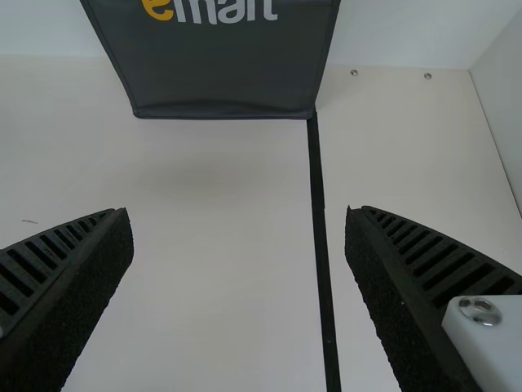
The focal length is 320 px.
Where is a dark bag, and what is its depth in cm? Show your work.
Location: (191, 59)
Edge pixels: (110, 59), (325, 59)
Size in pixels = 325 - 110 = 215 px
Actual size ≈ 28.8 cm
Depth = focal length × actual size / size in pixels = 320 × 28.8 / 215 = 42.9 cm
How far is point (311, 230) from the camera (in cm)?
45.5
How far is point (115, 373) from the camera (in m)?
0.369
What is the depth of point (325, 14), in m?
0.365
